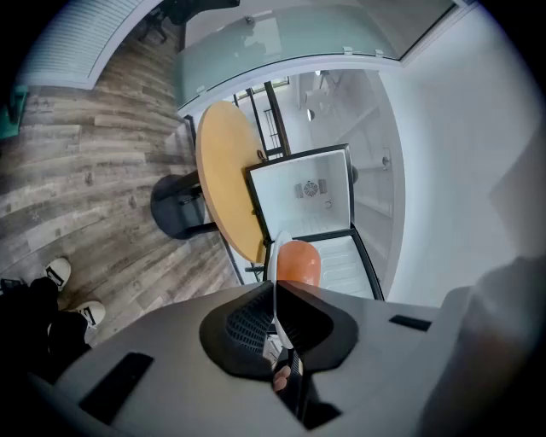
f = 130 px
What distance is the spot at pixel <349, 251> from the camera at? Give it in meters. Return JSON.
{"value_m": 0.497}
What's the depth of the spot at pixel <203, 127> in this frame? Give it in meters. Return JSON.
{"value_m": 0.333}
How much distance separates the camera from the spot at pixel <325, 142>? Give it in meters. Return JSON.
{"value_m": 3.525}
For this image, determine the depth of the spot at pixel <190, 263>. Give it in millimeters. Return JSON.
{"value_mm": 960}
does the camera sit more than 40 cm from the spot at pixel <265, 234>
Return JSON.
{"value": true}
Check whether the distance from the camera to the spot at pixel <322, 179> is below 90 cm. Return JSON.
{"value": true}
